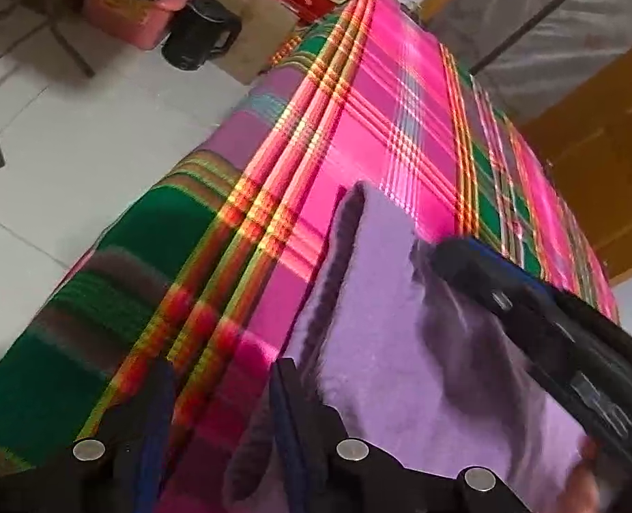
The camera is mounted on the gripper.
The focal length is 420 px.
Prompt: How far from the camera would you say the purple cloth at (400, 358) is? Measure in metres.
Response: 0.176 meters.

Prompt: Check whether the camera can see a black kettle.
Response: Yes.

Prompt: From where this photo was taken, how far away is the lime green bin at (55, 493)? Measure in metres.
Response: Not visible.

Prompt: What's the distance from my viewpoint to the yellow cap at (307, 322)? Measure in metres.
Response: Not in the image.

